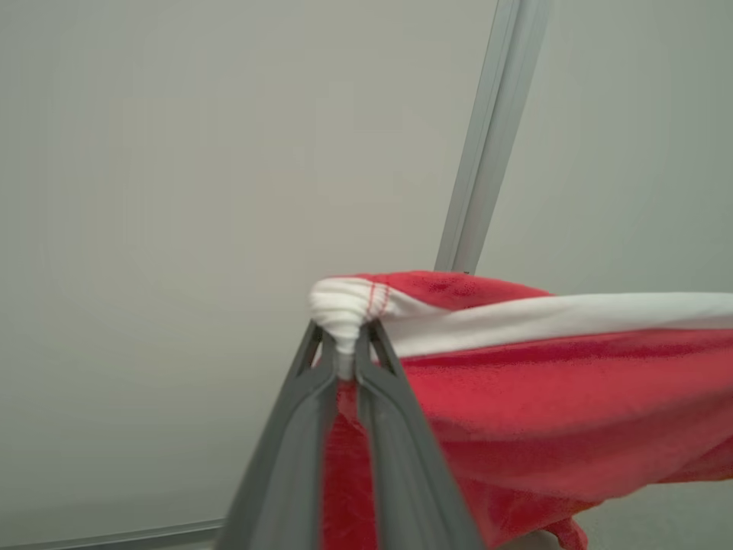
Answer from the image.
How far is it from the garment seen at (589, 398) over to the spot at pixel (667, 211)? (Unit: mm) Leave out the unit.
641
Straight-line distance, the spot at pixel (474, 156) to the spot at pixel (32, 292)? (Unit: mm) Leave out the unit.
519
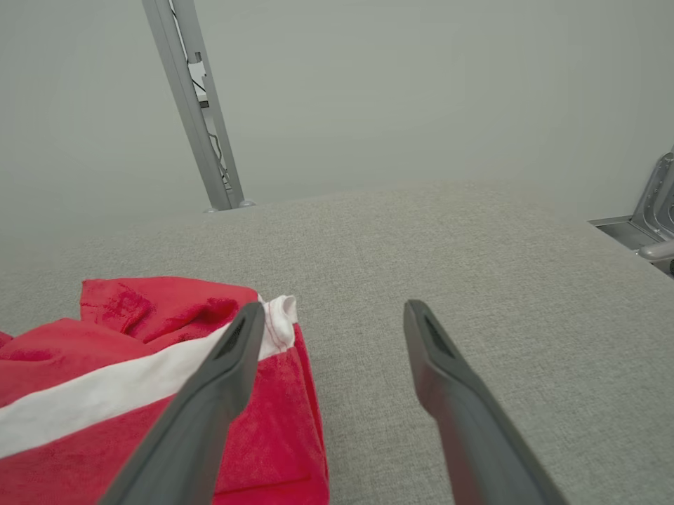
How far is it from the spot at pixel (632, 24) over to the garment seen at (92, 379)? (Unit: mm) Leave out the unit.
928
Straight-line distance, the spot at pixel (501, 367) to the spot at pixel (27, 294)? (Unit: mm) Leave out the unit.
373
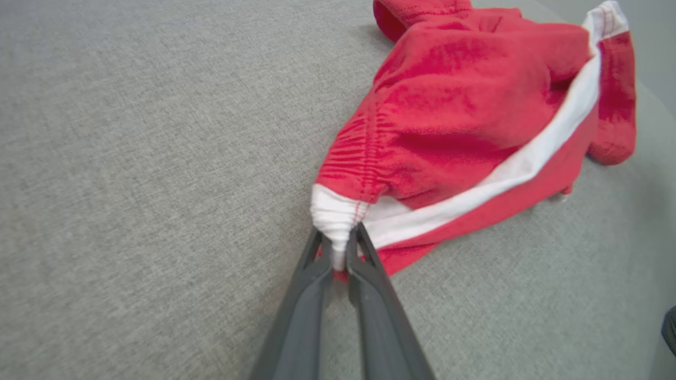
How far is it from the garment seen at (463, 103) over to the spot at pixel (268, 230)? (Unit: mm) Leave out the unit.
90
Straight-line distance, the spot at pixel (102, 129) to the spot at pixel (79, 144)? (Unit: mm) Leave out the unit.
11
